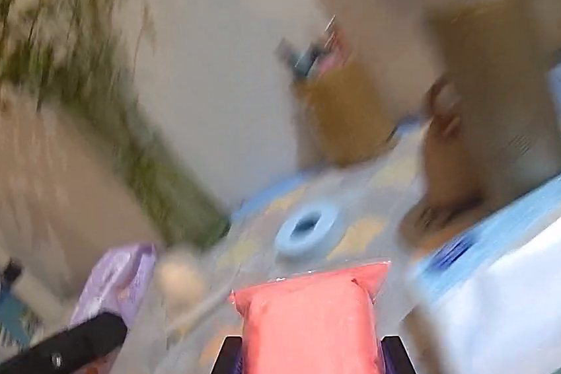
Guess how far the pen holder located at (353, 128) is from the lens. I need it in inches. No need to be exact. Approx. 17 inches.
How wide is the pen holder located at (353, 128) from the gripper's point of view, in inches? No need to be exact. Approx. 3 inches.
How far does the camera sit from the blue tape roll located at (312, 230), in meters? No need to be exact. Approx. 0.37 meters.
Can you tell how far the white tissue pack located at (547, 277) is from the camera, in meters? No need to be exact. Approx. 0.16 meters.
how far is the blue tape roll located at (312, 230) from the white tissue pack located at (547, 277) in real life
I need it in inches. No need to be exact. Approx. 9 inches.
